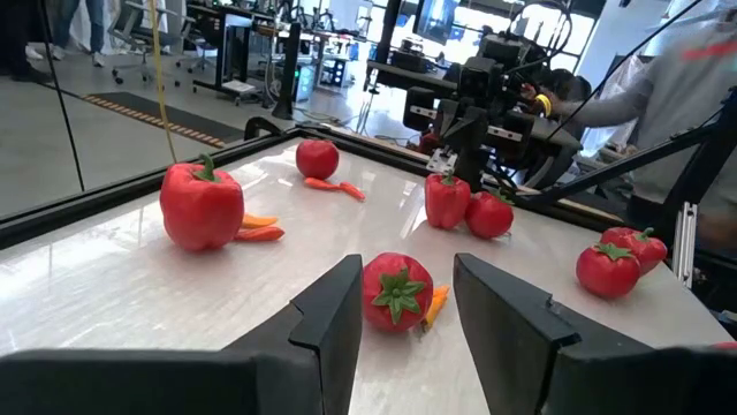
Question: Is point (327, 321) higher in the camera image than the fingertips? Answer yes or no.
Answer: No

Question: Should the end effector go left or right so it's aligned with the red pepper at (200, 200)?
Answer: Left

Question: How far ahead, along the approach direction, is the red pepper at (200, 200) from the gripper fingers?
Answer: 21.8 cm

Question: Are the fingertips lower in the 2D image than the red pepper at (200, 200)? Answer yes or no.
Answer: Yes

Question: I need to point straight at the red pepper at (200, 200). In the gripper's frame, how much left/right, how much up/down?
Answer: Left 16.3 cm and down 4.8 cm

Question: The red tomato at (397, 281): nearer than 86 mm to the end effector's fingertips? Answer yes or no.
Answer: No

